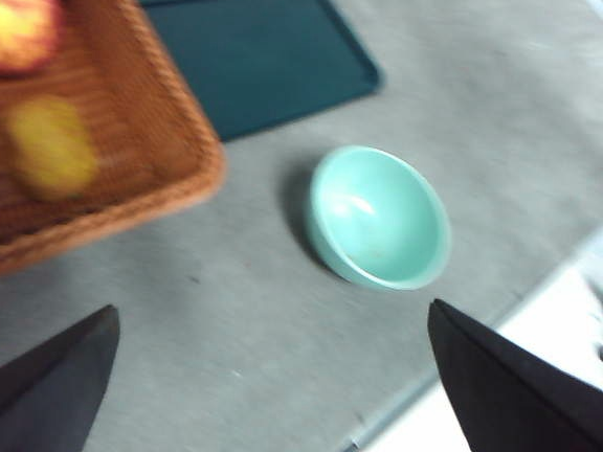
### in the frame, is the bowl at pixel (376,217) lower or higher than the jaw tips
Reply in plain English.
In the frame, the bowl at pixel (376,217) appears higher than the jaw tips.

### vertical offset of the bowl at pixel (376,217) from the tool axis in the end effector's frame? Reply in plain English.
For the arm to point straight at the bowl at pixel (376,217), its up/down shift in the gripper's own frame is 9.5 centimeters down.

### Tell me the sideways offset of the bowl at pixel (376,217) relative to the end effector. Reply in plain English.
I need to move sideways to line up with the bowl, and the move is 9.1 centimeters right.

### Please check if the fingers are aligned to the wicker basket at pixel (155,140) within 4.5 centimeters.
No.

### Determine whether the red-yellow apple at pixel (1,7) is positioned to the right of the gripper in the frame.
No.

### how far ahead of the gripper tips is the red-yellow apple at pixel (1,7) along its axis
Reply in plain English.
Looking down the gripper's axis, the fingertips are behind the red-yellow apple at pixel (1,7) by 22.0 centimeters.

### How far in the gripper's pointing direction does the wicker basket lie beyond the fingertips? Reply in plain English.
Projected onto the approach axis, the distance from the fingertips to the wicker basket comes to 24.9 centimeters.

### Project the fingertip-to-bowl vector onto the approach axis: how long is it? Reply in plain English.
Counting only the direction the gripper points, the bowl is ahead of the jaw tips by 29.7 centimeters.

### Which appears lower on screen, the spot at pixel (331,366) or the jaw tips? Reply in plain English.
In the image, the spot at pixel (331,366) appears lower than the jaw tips.

